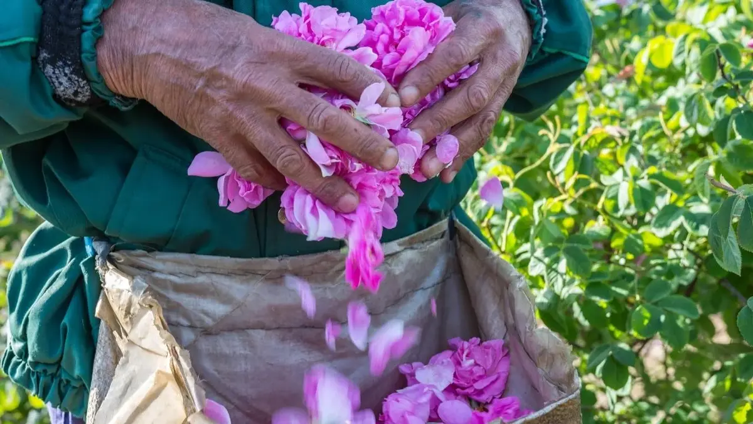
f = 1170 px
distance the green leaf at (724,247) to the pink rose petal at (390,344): 25.2 centimeters
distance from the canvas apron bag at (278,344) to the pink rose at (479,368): 15.0 centimeters
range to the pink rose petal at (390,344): 87.8 centimeters
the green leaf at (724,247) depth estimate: 81.2 centimeters
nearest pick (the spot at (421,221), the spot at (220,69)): the spot at (220,69)
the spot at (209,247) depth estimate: 81.4 centimeters
